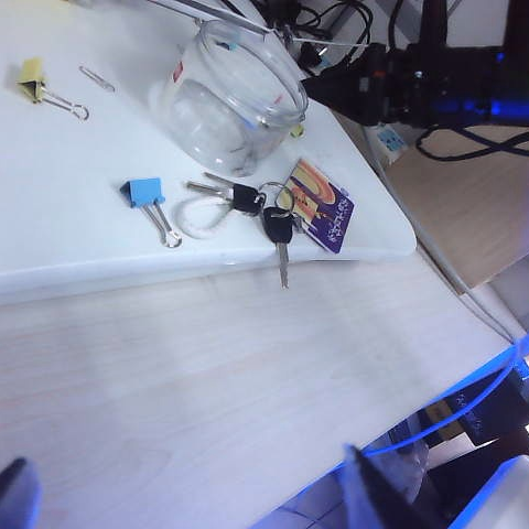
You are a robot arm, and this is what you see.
1. The blue binder clip at (143, 193): how far in front of the fingers, along the direction the hand points in centimetres?
22.8 centimetres.
2. Relative to the gripper, how far over to the left or right is the blue binder clip at (143, 193) in centimetres?
Left 5.0 centimetres.
